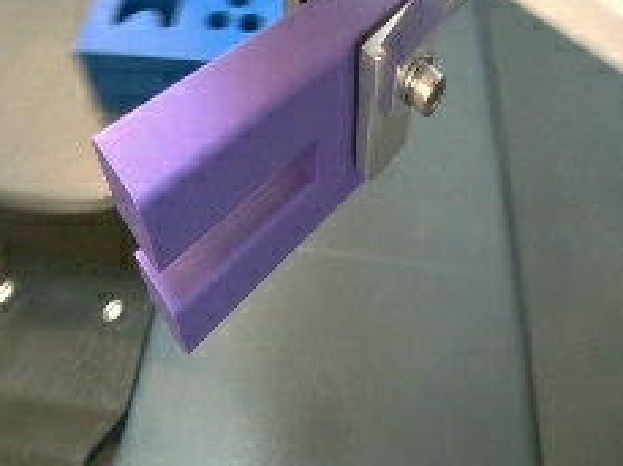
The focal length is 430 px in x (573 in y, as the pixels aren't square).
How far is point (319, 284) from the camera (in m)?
0.299
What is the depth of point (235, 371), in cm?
27.1
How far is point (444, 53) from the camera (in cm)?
40.9
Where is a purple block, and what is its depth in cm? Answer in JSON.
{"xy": [219, 178], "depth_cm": 9.5}
